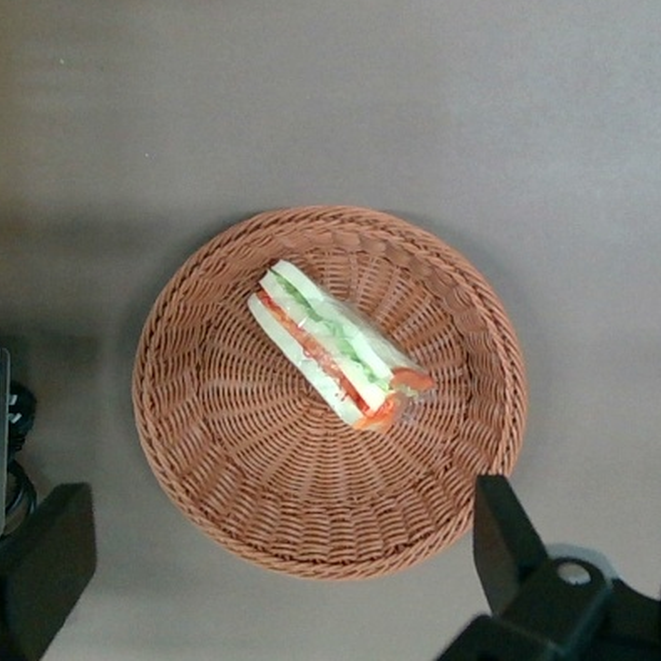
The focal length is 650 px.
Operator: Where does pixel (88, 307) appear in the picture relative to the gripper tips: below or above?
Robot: Above.
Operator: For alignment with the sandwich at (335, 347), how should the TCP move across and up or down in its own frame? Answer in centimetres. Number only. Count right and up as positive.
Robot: (-1.2, -4.3)
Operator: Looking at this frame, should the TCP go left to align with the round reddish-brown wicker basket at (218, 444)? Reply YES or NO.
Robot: YES.
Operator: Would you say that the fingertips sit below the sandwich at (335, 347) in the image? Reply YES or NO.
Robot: YES.
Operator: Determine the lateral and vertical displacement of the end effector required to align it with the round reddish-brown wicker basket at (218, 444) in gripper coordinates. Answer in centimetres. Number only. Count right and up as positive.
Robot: (-11.4, -15.3)
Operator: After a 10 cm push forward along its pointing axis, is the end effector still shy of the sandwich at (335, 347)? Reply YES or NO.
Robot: YES.
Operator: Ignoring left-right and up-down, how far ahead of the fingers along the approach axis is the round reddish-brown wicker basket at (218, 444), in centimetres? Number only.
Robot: 35.0
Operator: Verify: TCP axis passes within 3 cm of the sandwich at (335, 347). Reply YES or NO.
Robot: NO.
